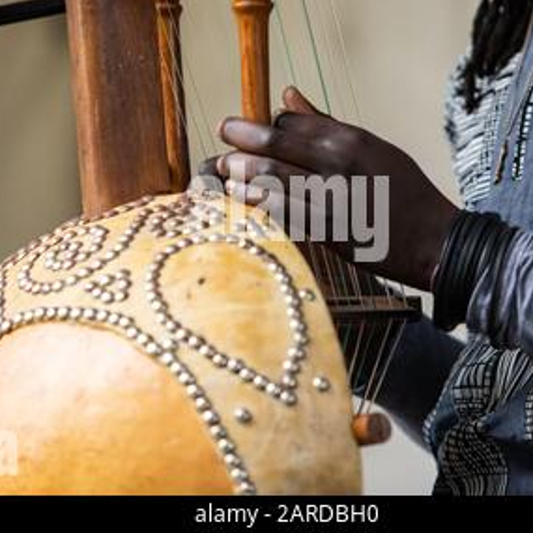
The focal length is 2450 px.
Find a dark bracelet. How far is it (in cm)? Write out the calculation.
Position in the image: (468, 264)
Endpoints: (438, 326), (492, 214)
Apparent size = sqrt((492 - 438)^2 + (326 - 214)^2) = 124 px
Actual size: about 8.1 cm
Distance = focal length * actual size / apparent size = 2450 * 8.1 / 124 = 160.0 cm
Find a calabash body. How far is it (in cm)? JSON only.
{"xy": [139, 365], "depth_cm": 139.0}
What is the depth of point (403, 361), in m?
2.065
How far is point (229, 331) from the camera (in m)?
1.389
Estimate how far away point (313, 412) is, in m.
1.380
